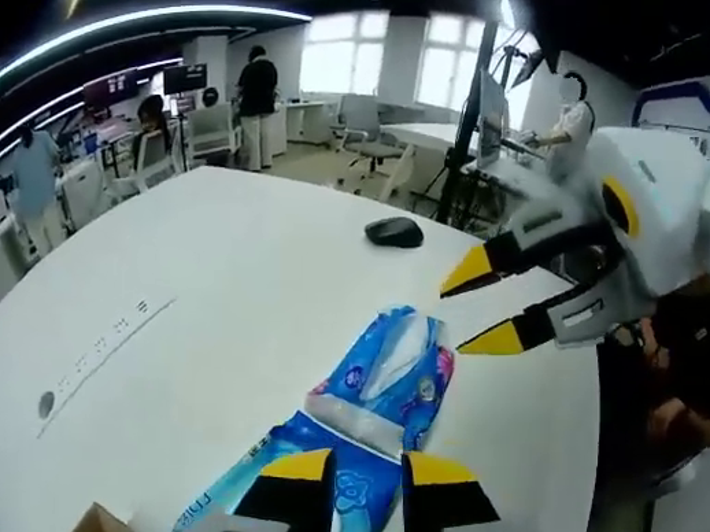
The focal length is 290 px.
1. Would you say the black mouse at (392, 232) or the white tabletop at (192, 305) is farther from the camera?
The black mouse.
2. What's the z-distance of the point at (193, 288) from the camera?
About 364 mm.
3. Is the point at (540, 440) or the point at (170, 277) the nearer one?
The point at (540, 440).
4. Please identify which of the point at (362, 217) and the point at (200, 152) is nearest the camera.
The point at (362, 217).
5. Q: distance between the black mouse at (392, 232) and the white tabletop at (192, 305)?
About 325 mm.
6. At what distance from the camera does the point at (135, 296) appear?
About 343 mm.
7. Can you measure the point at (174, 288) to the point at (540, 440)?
About 501 mm.
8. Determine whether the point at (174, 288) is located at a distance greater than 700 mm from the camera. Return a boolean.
False
